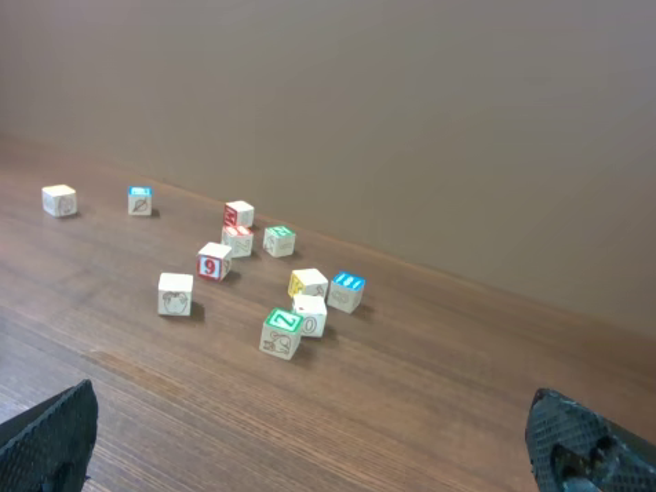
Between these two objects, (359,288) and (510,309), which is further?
(510,309)

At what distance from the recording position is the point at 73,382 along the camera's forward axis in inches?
12.65

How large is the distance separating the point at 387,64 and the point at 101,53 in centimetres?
46.2

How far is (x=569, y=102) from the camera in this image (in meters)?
0.512

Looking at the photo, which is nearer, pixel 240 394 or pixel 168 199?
pixel 240 394

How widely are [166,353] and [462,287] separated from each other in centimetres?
38.7

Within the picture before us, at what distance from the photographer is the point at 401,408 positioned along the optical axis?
1.203 feet

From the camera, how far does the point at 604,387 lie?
0.449 metres

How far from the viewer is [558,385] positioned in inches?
17.26

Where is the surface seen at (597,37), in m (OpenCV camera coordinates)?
(0.288, -0.223, 0.482)

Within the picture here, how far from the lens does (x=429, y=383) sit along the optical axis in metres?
0.403

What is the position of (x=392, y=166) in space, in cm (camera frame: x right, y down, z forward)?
(8.6, -10.8, 60.4)

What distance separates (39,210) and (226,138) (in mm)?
272

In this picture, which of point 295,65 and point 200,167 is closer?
point 295,65

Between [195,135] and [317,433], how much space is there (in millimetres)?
518

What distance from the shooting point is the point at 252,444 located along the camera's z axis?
30.5 centimetres

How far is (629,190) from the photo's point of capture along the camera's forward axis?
0.523 m

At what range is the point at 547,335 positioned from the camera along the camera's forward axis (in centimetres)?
52.5

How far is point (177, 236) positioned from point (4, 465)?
52.7 centimetres

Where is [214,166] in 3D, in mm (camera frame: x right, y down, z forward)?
(-179, -126, 698)

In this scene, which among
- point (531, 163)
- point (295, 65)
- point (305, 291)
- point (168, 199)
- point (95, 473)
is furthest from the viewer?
point (168, 199)

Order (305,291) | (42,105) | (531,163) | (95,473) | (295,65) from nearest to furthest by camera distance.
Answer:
(95,473), (305,291), (531,163), (295,65), (42,105)

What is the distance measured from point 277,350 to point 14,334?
216 millimetres
